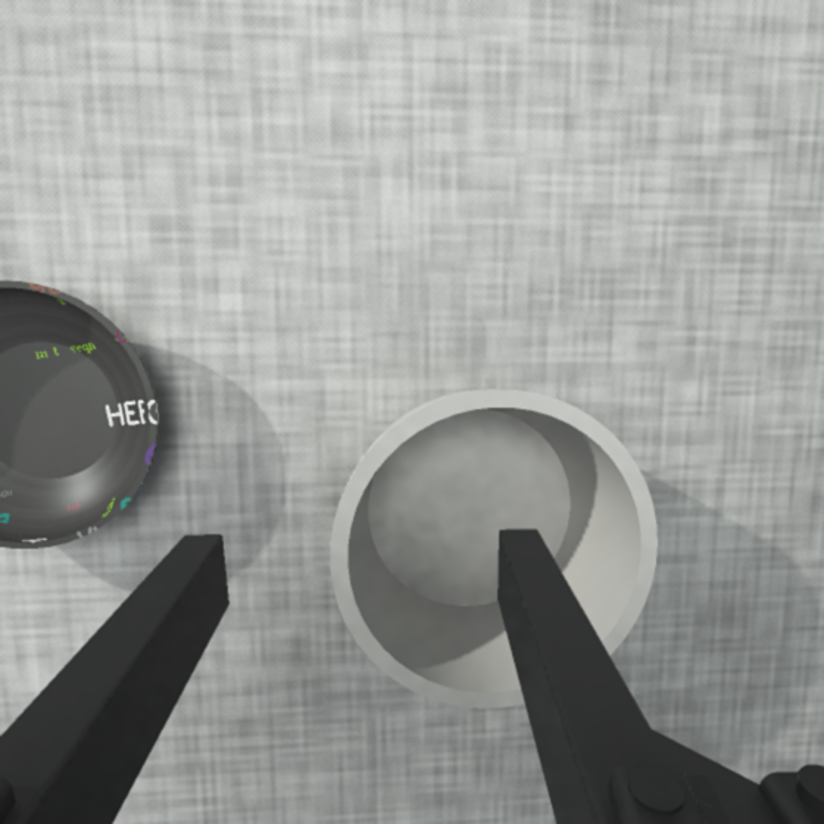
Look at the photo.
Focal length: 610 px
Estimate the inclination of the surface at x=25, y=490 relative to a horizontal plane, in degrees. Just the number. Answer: 30
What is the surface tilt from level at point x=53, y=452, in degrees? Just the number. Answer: 0
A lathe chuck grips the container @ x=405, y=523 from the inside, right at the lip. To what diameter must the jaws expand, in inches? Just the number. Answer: 3.3
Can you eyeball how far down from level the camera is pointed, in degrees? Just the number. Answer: 81
